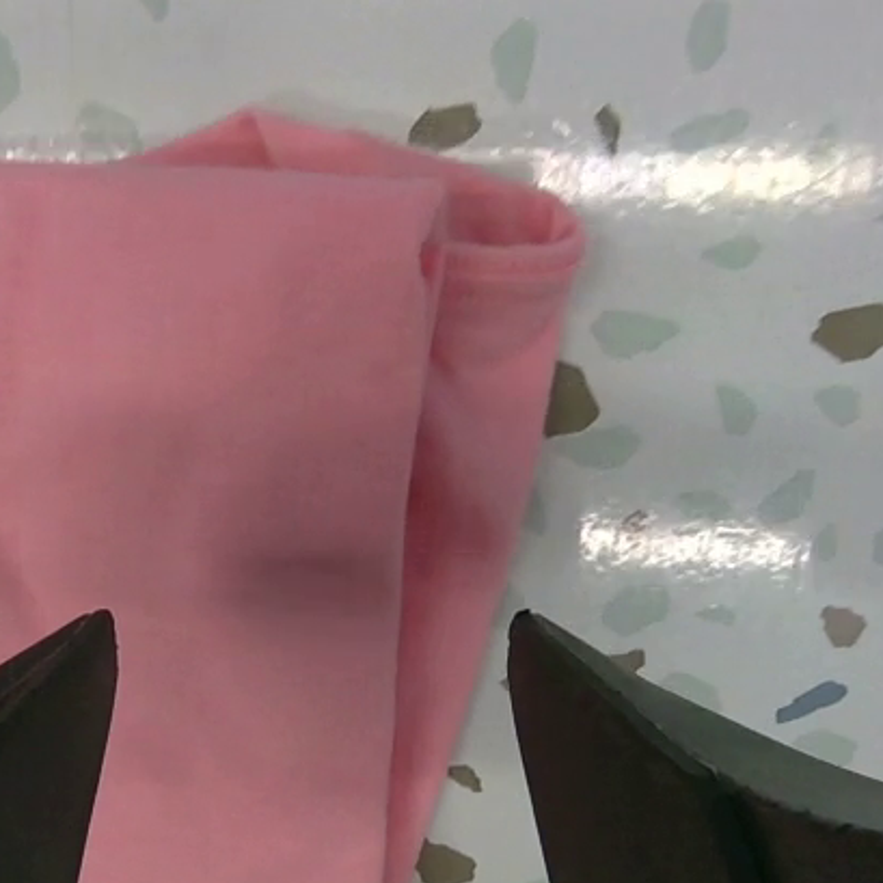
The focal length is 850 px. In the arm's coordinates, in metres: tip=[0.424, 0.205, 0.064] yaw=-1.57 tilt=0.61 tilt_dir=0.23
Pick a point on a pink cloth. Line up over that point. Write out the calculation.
Pink cloth: pixel (210, 389)
Spot straight below the gripper: (335, 574)
Gap right in the picture: about -0.024 m
Gap up in the picture: about 0.039 m
Picture right, in the arm's axes = (cos(yaw), sin(yaw)) = (cos(-1.57), sin(-1.57)) = (0.001, -1.000)
Picture up, in the arm's axes = (-sin(yaw), cos(yaw)) = (1.000, 0.001)
Move = gap right * picture right + gap up * picture up = -0.024 * (0.001, -1.000) + 0.039 * (1.000, 0.001) = (0.039, 0.024) m
Target = tip + move = (0.424, 0.205) + (0.039, 0.024) = (0.463, 0.229) m
Distance to move = sqrt(0.039^2 + 0.024^2) = 0.046 m
Lined up to begin with (within 0.02 m)? 0.046 >= 0.02, so no
